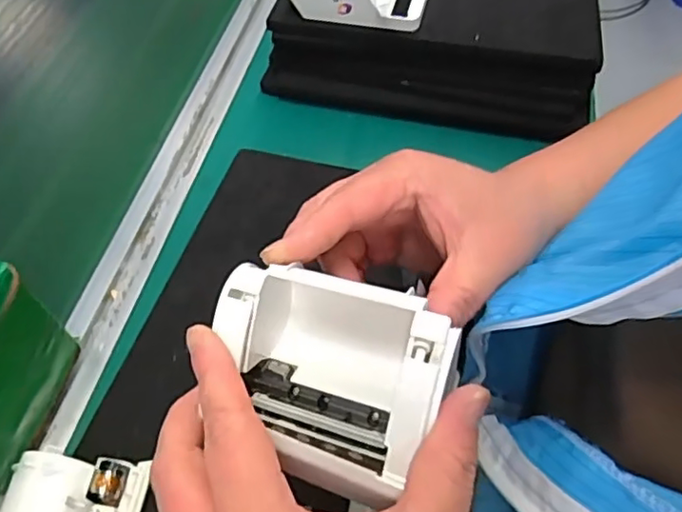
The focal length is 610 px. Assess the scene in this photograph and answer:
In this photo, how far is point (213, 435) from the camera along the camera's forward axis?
0.21m

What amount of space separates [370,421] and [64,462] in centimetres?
17.1

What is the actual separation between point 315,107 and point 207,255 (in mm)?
175

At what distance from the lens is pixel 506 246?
0.901 ft

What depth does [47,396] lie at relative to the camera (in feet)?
1.17

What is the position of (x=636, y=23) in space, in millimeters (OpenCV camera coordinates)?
(848, -677, 1758)

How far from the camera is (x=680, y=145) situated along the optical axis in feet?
0.89

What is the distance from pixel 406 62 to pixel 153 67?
385 mm

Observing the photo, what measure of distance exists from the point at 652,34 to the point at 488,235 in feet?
5.97

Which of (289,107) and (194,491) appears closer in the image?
(194,491)

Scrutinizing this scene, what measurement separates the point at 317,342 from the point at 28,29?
58.0cm

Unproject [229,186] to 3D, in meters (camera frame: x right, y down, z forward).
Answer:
(-0.085, -0.054, 0.451)

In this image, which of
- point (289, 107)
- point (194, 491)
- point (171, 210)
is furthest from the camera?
point (289, 107)

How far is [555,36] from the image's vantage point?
0.45m

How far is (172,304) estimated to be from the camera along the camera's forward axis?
40.4 centimetres

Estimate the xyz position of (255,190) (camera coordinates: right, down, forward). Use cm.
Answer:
(-6.5, -5.0, 44.6)

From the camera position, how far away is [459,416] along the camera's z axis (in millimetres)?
214

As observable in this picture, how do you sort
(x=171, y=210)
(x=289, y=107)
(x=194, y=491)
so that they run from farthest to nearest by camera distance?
(x=289, y=107) > (x=171, y=210) > (x=194, y=491)

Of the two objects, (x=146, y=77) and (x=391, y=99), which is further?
(x=146, y=77)

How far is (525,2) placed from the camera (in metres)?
0.47

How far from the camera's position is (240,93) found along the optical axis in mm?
519

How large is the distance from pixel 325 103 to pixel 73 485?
1.111 ft

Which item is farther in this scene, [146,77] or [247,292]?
[146,77]
